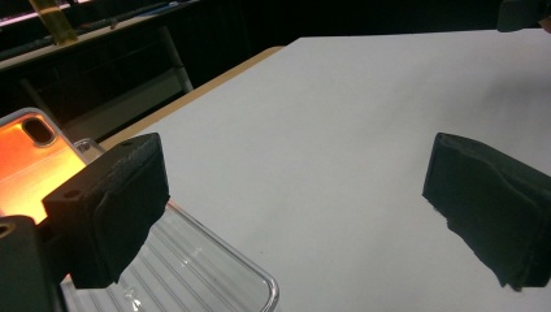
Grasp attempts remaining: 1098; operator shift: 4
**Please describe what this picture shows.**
The picture shows a white work surface viewed between two dark gripper fingers, with a transparent ridged object and a bright orange item with a dark oval opening at the left.

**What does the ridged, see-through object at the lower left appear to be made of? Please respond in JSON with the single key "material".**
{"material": "clear plastic"}

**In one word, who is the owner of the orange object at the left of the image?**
Unknown

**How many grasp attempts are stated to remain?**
There are 1098 grasp attempts remaining.

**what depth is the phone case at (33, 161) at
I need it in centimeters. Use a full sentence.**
The distance between the lens and the phone case at (33, 161) is 24.0 centimeters.

